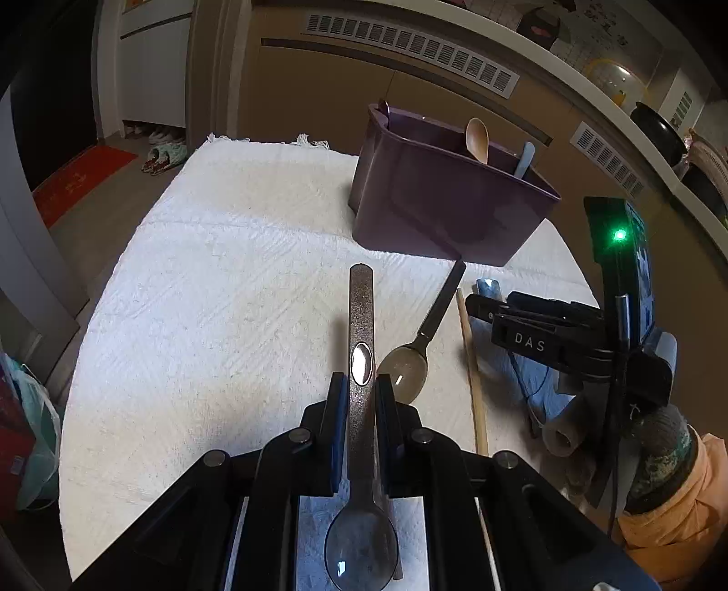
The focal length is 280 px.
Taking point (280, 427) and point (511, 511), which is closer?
point (511, 511)

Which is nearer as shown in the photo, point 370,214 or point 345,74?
point 370,214

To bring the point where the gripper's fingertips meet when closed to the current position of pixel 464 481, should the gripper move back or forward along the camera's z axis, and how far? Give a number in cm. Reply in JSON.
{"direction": "back", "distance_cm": 7.4}

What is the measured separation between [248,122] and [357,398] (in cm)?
103.3

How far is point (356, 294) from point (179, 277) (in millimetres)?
139

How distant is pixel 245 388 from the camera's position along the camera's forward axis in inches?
5.96

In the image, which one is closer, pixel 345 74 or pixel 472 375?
pixel 472 375

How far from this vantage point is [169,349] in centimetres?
14.8

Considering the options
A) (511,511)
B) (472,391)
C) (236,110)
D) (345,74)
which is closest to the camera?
(511,511)

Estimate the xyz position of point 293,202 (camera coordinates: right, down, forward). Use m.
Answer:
(-0.067, -0.103, 0.252)

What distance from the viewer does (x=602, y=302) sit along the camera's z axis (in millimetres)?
667

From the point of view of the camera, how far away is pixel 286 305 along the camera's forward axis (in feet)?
0.62

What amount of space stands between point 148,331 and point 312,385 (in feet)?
0.39

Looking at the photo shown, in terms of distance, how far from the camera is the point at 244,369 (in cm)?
15.7

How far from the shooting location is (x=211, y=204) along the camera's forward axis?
0.737 feet

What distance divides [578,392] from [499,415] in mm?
65

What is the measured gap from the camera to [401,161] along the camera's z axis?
0.17m

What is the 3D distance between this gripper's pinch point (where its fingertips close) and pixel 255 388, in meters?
0.07

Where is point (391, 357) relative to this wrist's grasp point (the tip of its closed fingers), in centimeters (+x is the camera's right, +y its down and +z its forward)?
(2.0, -0.2, 5.8)

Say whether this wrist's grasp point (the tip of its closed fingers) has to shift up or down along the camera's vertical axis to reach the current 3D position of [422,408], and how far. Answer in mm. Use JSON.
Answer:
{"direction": "down", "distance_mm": 31}

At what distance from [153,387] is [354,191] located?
0.777 ft

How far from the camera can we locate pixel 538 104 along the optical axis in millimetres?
447

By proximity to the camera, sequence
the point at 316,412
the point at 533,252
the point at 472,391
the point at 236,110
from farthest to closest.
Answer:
the point at 236,110, the point at 533,252, the point at 472,391, the point at 316,412

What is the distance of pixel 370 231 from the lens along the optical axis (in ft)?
0.74

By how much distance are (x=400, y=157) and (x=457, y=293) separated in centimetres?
12.9

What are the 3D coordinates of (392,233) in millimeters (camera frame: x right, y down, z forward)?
(25, -62, 227)

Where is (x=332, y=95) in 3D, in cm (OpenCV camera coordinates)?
(-8.7, -61.4, 63.1)
